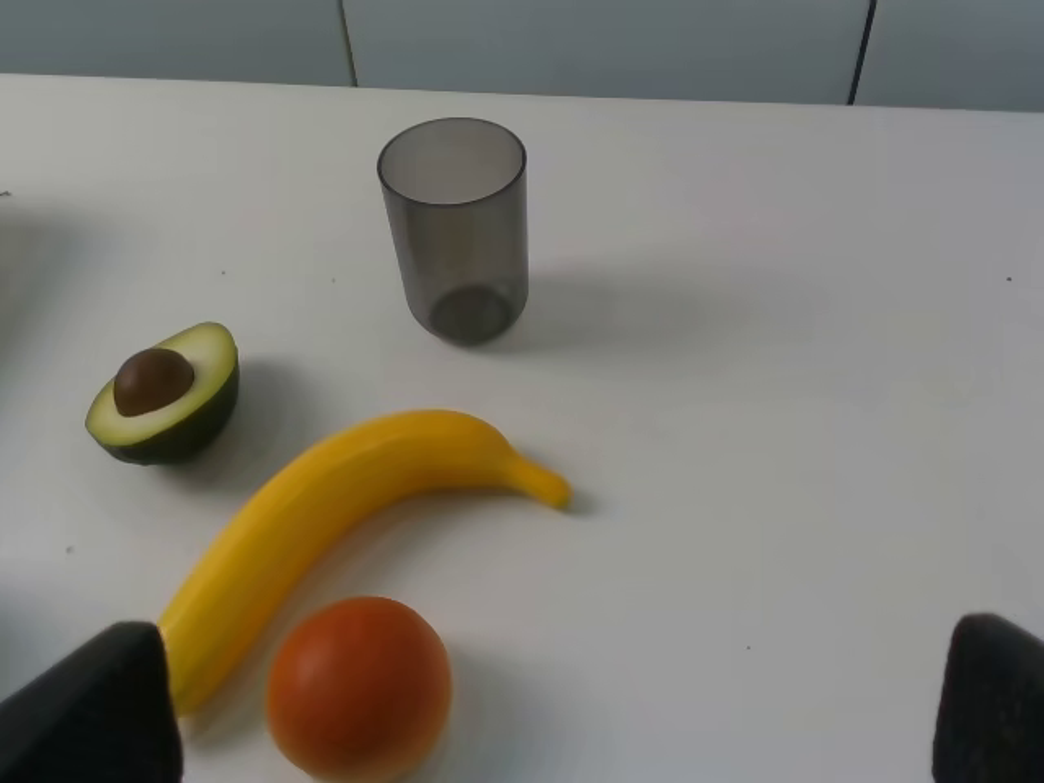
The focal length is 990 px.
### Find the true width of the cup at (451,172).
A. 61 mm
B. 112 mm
A

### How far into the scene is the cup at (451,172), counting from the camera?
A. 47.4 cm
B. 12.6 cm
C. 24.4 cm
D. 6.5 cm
A

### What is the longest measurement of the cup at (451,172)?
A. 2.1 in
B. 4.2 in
B

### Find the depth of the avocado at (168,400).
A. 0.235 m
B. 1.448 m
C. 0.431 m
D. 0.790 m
C

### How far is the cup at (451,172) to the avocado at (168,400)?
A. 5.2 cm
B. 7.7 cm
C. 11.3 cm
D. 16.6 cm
D

